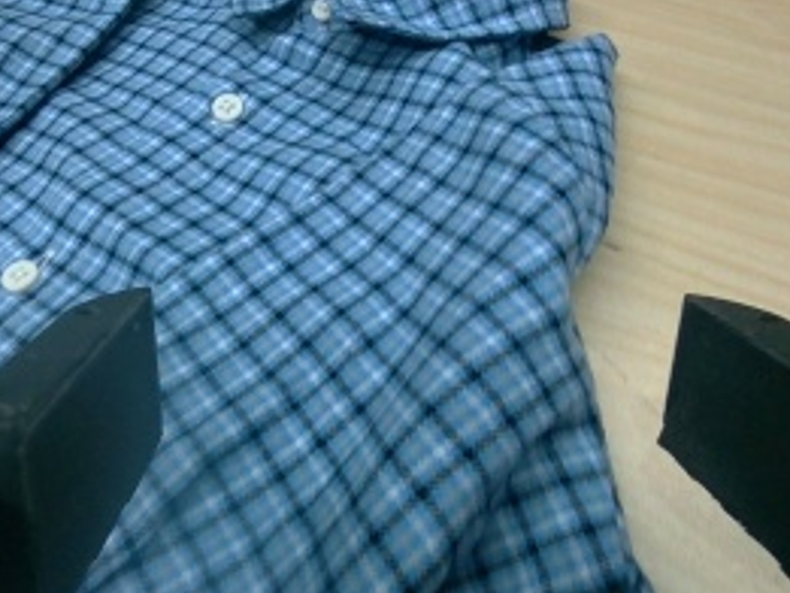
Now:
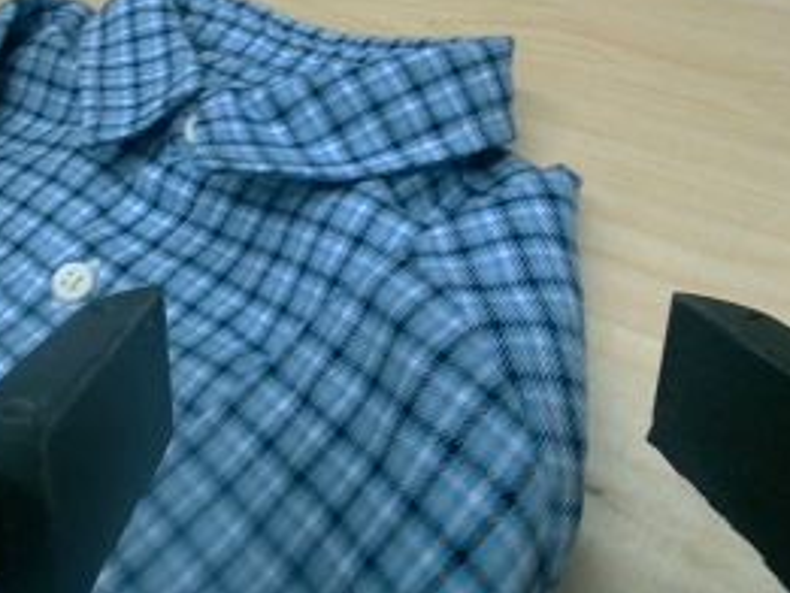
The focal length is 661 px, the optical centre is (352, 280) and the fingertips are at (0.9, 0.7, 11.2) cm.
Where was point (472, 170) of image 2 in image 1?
[533, 50]
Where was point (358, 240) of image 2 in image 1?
[449, 79]
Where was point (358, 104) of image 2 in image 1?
out of view
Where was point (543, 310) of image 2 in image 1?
[586, 111]
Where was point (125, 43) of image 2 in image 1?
out of view
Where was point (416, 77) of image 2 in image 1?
out of view
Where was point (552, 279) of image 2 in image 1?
[594, 97]
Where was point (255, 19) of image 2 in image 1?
out of view
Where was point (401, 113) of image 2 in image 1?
out of view
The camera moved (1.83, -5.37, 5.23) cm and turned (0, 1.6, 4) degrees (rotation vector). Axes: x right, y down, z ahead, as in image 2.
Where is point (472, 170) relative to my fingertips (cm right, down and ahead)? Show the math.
Match in image 1: (533, 50)
Lens distortion: small
Without the rotation = (533, 50) rotated by (0, -1.6, -4) degrees = (497, 40)
Parallax in y = 40 - 170 = -130 px
Pixels from centre = 40 - 280 = -240 px
Depth = (focal length * move down - pixels from centre * move ahead) / parallax = (661 * (-5.37) - (-240) * 5.23) / (-130) = (-3549.57 - (-1255.2)) / (-130) = -2294.37 / (-130) = 17.6 cm
Right of the camera = (x - centre x) * depth / focal length = (472 - 352) * 17.6 / 661 = 3.2 cm
Down from the camera = (y - centre y) * depth / focal length = (170 - 280) * 17.6 / 661 = -2.9 cm
From the fingertips = (right, down, depth) - fingertips = (3.2, -2.9, 17.6) - (0.9, 0.7, 11.2) = (2.3, -3.6, 6.4) cm
Would the fingertips close on that exact spot? no
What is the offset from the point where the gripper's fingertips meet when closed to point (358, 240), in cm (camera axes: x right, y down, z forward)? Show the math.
Match in image 1: (449, 79)
Lens distortion: small
Without the rotation = (449, 79) rotated by (0, -1.6, -4) degrees = (416, 74)
Parallax in y = 74 - 240 = -166 px
Pixels from centre = 74 - 280 = -206 px
Depth = (focal length * move down - pixels from centre * move ahead) / parallax = (661 * (-5.37) - (-206) * 5.23) / (-166) = (-3549.57 - (-1077.38)) / (-166) = -2472.19 / (-166) = 14.9 cm
Right of the camera = (x - centre x) * depth / focal length = (358 - 352) * 14.9 / 661 = 0.1 cm
Down from the camera = (y - centre y) * depth / focal length = (240 - 280) * 14.9 / 661 = -0.9 cm
From the fingertips = (right, down, depth) - fingertips = (0.1, -0.9, 14.9) - (0.9, 0.7, 11.2) = (-0.8, -1.6, 3.7) cm
Would the fingertips close on that exact spot? no
